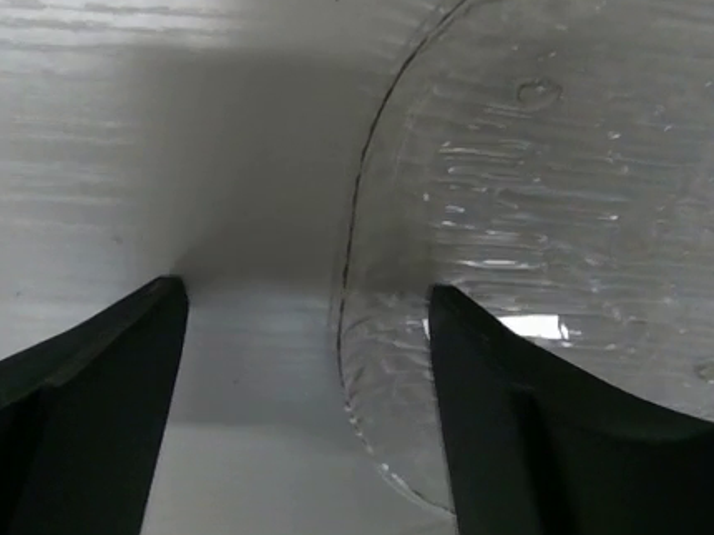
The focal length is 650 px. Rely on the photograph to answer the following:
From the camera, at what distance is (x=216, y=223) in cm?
14.4

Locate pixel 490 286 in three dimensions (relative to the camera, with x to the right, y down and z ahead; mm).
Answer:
(32, 4, 157)

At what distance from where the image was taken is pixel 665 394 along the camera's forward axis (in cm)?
17.6

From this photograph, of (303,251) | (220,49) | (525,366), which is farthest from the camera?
(303,251)

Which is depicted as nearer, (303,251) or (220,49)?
(220,49)

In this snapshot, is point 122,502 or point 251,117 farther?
point 251,117

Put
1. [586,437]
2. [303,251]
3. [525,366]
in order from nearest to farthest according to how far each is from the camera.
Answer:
[586,437], [525,366], [303,251]

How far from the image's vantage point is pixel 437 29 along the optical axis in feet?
0.43

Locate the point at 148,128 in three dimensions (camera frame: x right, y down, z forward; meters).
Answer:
(-0.044, -0.029, 0.133)

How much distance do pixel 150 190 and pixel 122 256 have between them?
17 millimetres

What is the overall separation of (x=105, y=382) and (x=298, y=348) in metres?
0.07

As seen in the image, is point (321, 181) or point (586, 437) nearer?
point (586, 437)

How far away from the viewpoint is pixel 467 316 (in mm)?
118

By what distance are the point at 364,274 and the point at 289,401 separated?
1.54 inches

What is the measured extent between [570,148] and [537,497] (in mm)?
93

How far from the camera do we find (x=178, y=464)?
17.2 centimetres

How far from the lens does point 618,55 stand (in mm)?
136

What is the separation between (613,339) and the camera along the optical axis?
0.17 m

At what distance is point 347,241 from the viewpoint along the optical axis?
0.15 m

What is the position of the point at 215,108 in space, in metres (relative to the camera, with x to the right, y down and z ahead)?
(-0.030, -0.033, 0.133)

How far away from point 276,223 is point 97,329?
0.05 m

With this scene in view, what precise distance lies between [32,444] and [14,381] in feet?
0.05

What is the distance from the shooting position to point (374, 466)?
17.8cm
